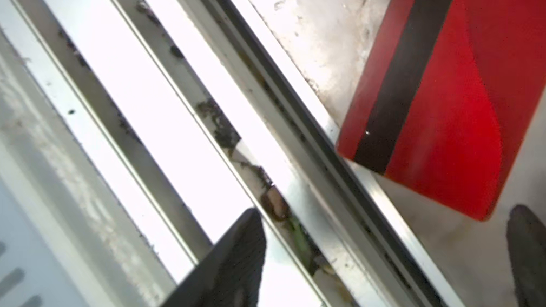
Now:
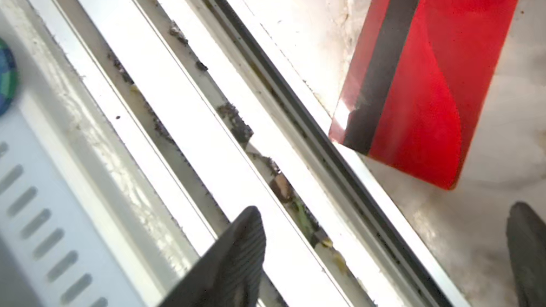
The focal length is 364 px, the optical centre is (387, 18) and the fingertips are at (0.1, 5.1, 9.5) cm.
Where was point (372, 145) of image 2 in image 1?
[390, 162]
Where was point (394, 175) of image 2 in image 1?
[414, 200]
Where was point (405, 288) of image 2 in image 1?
out of view
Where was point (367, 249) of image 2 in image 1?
[375, 279]
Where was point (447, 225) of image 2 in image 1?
[476, 261]
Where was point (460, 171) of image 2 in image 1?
[496, 199]
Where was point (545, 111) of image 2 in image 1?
out of view
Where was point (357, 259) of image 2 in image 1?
[364, 290]
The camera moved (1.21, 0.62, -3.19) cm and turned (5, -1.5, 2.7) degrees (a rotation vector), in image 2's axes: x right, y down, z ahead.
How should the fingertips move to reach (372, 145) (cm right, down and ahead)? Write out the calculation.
Same point in image 1: (390, 162)
Lens distortion: small
Corrected for the turn = (390, 162) rotated by (-5, 1.5, -2.7) degrees = (408, 200)
Disparity in y = 200 - 145 = 55 px
Pixels from centre = 200 - 18 = 182 px
Depth = (focal length * move down - pixels from centre * move ahead) / disparity = (364 * 0.62 - 182 * (-3.19)) / 55 = (225.68 - (-580.58)) / 55 = 806.26 / 55 = 14.7 cm
Right of the camera ~ -0.6 cm
Down from the camera ~ 4.8 cm
From the fingertips = (right, down, depth) - fingertips = (-0.6, 4.8, 14.7) - (0.1, 5.1, 9.5) = (-0.7, -0.3, 5.2) cm
If I closed now, would that point be between the fingertips? no
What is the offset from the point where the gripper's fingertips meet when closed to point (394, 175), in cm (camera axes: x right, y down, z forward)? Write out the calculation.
Same point in image 1: (414, 200)
Lens distortion: small
Corrected for the turn = (414, 200) rotated by (-5, 1.5, -2.7) degrees = (435, 240)
Disparity in y = 240 - 175 = 65 px
Pixels from centre = 240 - 18 = 222 px
Depth = (focal length * move down - pixels from centre * move ahead) / disparity = (364 * 0.62 - 222 * (-3.19)) / 65 = (225.68 - (-708.18)) / 65 = 933.86 / 65 = 14.4 cm
Right of the camera ~ 0.3 cm
Down from the camera ~ 5.8 cm
From the fingertips = (right, down, depth) - fingertips = (0.3, 5.8, 14.4) - (0.1, 5.1, 9.5) = (0.2, 0.7, 4.9) cm
If I closed now, would that point be between the fingertips? no
